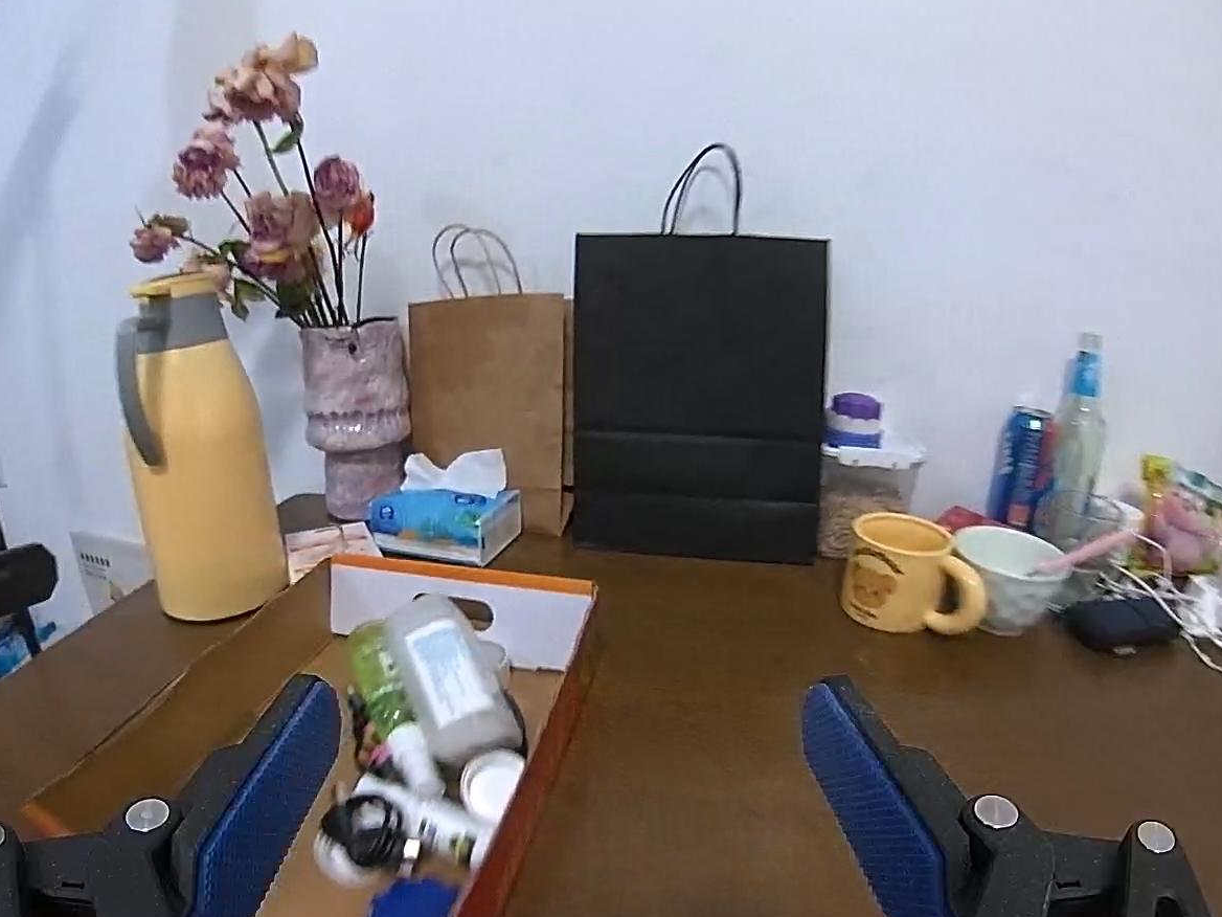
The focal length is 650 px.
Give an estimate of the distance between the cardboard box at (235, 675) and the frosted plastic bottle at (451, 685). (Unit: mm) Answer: Around 183 millimetres.
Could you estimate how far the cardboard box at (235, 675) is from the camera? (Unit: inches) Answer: The camera is 14.9 inches from the cardboard box at (235, 675).
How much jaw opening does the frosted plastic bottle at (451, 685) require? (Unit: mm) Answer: The frosted plastic bottle at (451, 685): about 45 millimetres.
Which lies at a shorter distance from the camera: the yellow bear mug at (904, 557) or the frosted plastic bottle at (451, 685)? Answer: That would be the frosted plastic bottle.
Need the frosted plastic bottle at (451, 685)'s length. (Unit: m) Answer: Maybe 0.087 metres.
